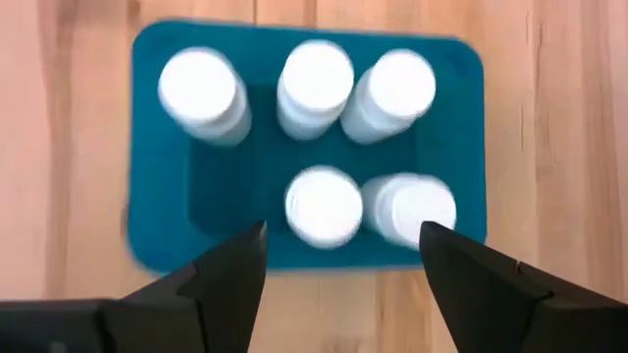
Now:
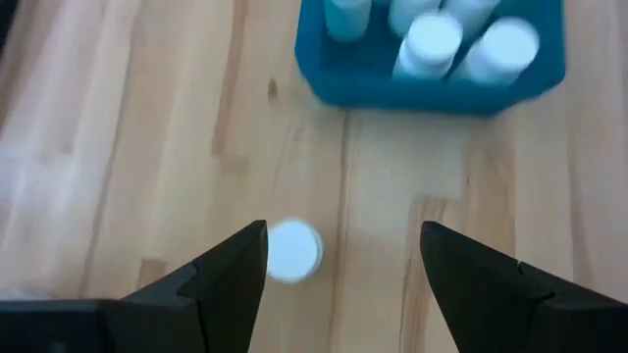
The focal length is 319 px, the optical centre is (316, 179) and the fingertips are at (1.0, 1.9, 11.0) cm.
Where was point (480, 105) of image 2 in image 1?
[396, 258]
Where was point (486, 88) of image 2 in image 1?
[400, 245]
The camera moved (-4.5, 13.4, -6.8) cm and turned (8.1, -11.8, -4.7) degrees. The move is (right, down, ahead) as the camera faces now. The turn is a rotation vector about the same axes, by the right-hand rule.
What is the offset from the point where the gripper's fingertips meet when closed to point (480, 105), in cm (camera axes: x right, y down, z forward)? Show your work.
Match in image 1: (396, 258)
Lens distortion: small
With the camera's turn undone = (396, 258) rotated by (-8.1, 11.8, 4.7) degrees = (467, 327)
Shift in y = 327 − 105 = 222 px
Pixels from centre = 327 − 179 = 148 px
Depth = (focal length × move down − pixels from centre × move ahead) ÷ shift = (319 × 13.4 − 148 × (-6.8)) ÷ 222 = (4274.6 − (-1006.4)) ÷ 222 = 5281 ÷ 222 = 23.8 cm
Right of the camera = (x − centre x) × depth ÷ focal length = (480 − 316) × 23.8 ÷ 319 = 12.2 cm
Down from the camera = (y − centre y) × depth ÷ focal length = (105 − 179) × 23.8 ÷ 319 = -5.5 cm
Offset = (right, down, depth) − fingertips = (12.2, -5.5, 23.8) − (1.0, 1.9, 11.0) = (11.2, -7.4, 12.8) cm
Between the fingers? no
